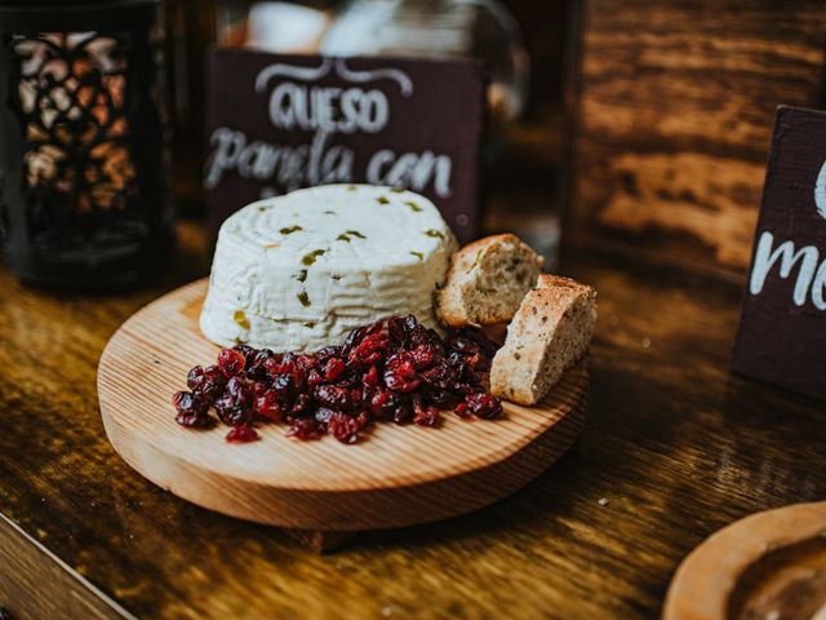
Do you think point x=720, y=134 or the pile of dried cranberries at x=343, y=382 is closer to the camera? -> The closer one is the pile of dried cranberries at x=343, y=382.
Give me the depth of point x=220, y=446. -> Roughly 49.2 centimeters from the viewpoint.
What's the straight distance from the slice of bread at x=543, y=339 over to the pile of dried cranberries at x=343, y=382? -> Somewhere around 7.8 centimeters.
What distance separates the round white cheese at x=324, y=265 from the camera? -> Roughly 53.1 centimeters from the viewpoint.
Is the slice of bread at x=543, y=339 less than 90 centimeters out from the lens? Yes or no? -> Yes
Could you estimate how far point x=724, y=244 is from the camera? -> Maybe 70.1 centimeters.
